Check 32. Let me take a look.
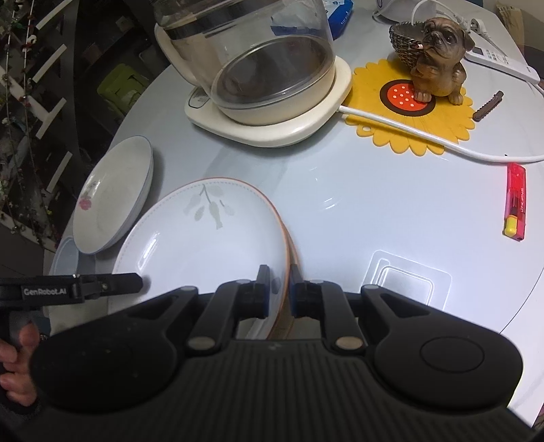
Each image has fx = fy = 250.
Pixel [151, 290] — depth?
19.7 cm
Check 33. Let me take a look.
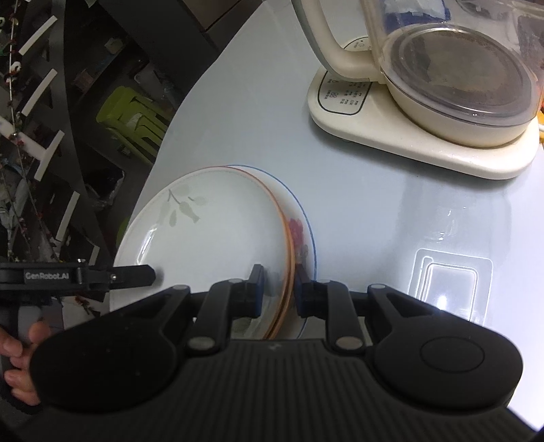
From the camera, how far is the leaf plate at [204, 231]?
19.6 cm
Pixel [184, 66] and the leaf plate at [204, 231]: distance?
143.4 cm
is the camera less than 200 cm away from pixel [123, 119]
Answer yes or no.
yes
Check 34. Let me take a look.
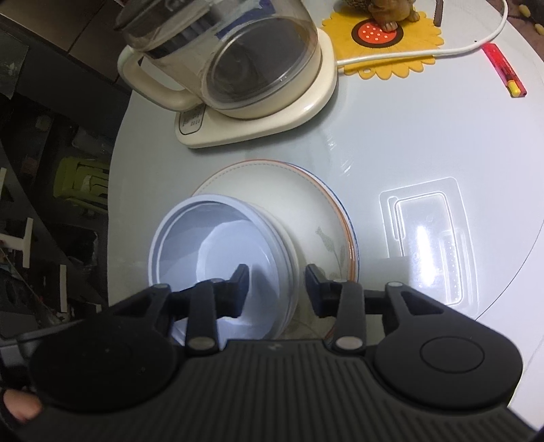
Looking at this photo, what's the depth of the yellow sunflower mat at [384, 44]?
24.4 cm
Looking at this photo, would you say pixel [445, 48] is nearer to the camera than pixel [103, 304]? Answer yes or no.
yes
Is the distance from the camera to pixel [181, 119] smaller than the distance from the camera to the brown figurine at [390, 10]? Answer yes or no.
no
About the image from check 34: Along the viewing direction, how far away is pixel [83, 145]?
171.4 cm
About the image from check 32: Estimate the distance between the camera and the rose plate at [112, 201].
35.8 cm
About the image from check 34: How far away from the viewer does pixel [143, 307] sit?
7.8 cm
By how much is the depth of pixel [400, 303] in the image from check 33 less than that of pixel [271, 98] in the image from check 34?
15.2 cm
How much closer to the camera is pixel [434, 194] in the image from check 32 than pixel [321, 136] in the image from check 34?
5.8 cm
